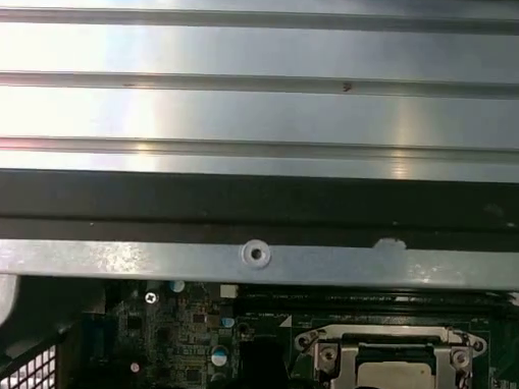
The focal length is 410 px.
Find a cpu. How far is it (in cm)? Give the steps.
Location: (390, 380)
Edges: (359, 365), (437, 388)
Size in pixels = sqrt((437 - 359)**2 + (388 - 365)**2) = 81 px
Real size ~ 4.2 cm
Distance = focal length * real size / size in pixels = 410 * 4.2 / 81 = 21.3 cm
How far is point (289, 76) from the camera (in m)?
0.25
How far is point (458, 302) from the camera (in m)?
0.21
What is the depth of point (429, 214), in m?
0.07
